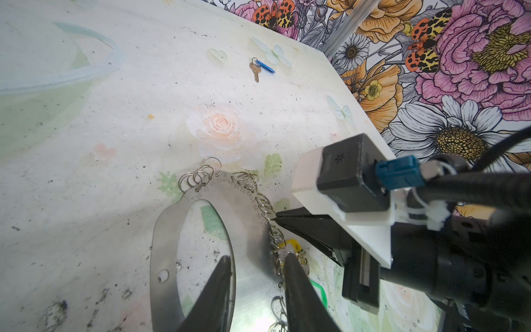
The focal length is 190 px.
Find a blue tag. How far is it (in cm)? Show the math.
Pixel: (268, 68)
Edges: (256, 61), (274, 72)
Apparent span = √((274 − 256)² + (72 − 61)²) = 21 px
True span ≈ 4.5 cm
Distance from the camera = focal length × true span ÷ apparent span = 190 × 4.5 ÷ 21 = 40.7 cm
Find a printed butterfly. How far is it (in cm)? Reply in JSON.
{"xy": [268, 16], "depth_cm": 56.3}
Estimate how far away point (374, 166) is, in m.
0.097
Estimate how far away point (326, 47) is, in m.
0.764
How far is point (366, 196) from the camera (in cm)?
9.2
